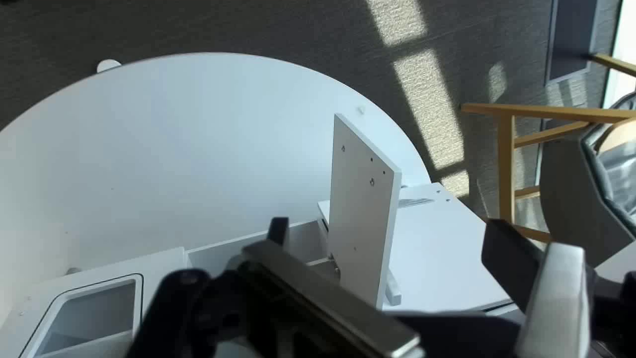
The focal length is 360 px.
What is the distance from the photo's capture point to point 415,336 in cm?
7.4

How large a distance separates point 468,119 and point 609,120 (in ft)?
1.811

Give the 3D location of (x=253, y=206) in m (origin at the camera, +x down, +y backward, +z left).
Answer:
(0.050, -0.727, 0.132)

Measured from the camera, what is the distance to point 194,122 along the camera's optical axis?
0.624 meters

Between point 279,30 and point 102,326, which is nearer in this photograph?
point 102,326

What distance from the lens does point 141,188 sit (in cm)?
65.7

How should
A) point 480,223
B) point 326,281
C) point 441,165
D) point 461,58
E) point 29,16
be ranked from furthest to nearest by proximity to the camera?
point 441,165 → point 461,58 → point 29,16 → point 480,223 → point 326,281

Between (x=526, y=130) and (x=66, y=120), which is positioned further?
(x=526, y=130)

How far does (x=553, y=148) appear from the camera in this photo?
1.484 meters

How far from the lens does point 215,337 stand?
0.349 ft

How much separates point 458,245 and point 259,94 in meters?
0.419

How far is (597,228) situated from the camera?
4.072 feet

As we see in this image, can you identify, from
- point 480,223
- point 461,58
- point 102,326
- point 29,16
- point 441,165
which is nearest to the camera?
point 102,326

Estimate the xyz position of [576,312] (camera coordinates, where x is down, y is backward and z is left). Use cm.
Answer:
(3.2, -8.8, -6.2)

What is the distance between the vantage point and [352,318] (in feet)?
0.269

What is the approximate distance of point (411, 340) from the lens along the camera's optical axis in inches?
2.85

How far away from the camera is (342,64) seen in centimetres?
141.3

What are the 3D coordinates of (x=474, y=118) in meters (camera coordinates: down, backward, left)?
(-0.296, -1.719, -0.730)

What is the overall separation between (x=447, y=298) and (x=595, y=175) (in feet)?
3.331

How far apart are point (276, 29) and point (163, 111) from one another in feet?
2.656

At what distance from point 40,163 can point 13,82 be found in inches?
33.65

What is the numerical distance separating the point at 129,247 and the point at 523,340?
749mm

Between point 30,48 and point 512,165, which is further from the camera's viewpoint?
point 512,165
